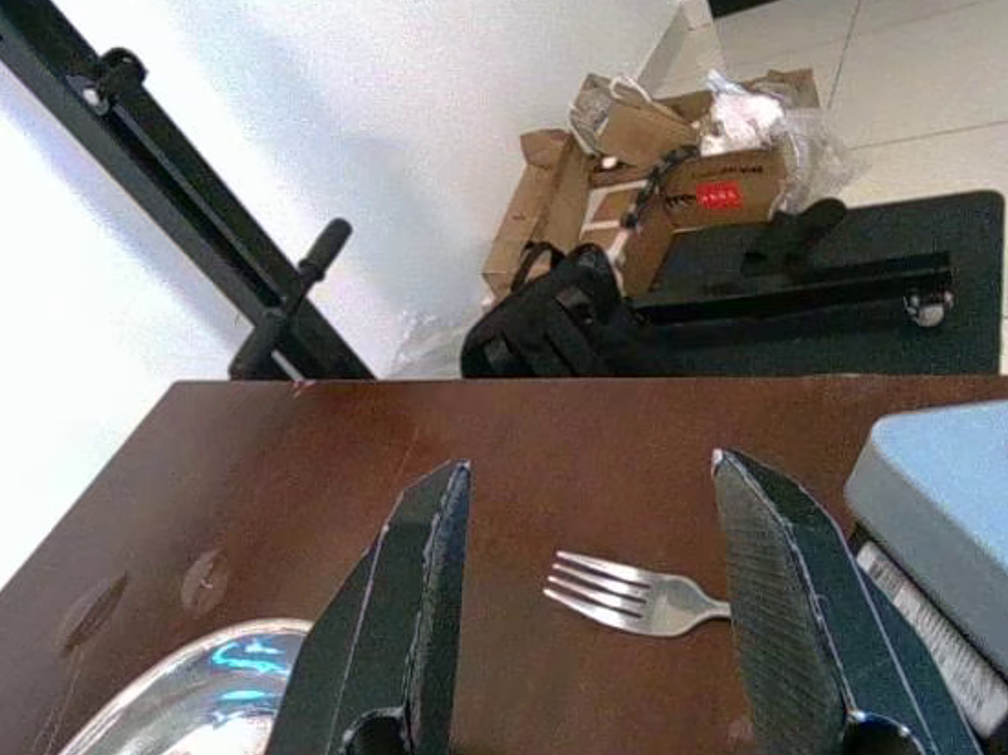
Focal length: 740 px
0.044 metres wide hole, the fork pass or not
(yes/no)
Yes.
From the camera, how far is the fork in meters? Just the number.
0.254
